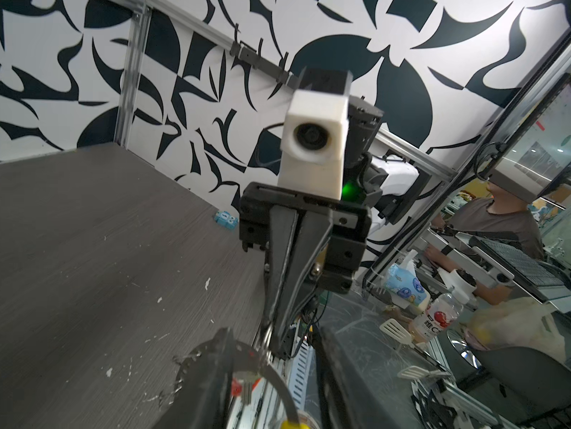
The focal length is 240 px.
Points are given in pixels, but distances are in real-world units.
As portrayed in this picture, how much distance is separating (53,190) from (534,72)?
1.168 metres

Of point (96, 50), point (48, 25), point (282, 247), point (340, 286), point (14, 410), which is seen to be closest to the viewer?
point (282, 247)

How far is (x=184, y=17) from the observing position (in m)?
0.658

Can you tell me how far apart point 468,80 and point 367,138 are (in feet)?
1.953

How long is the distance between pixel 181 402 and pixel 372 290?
87.6cm

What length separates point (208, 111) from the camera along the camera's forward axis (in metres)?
0.765

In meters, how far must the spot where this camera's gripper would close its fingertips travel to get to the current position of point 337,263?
0.108

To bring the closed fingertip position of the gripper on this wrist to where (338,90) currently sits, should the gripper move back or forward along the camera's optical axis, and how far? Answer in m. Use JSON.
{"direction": "forward", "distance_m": 0.033}

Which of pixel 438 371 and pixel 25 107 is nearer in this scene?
pixel 25 107

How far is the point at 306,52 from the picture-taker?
64.9cm

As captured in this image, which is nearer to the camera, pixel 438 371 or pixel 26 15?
pixel 26 15

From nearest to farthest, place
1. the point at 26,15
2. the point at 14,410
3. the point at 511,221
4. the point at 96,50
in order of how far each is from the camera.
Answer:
the point at 14,410
the point at 26,15
the point at 96,50
the point at 511,221

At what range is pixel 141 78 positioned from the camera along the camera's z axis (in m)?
0.768

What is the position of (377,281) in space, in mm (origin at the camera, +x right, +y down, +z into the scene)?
(308, 209, 837)

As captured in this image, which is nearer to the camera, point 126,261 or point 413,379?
point 126,261

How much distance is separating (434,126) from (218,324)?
0.713 meters

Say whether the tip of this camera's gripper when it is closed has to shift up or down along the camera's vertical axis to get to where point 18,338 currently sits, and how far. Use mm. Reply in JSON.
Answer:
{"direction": "down", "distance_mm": 120}

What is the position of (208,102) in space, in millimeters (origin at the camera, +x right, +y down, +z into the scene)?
(-251, -341, 755)

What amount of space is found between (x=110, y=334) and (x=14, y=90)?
1.882ft

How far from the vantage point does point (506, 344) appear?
1130 millimetres

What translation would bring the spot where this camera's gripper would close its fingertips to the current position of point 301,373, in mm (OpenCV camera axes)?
(37, 260, 417)

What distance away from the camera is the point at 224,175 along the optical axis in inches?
33.16

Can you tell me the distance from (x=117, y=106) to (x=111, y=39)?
19.5 cm

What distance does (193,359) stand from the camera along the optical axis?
43.7 cm

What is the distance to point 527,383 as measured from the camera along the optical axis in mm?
1082

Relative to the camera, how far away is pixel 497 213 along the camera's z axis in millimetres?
1307

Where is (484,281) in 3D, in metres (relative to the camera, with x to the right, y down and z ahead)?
(0.531, 0.166, 0.679)
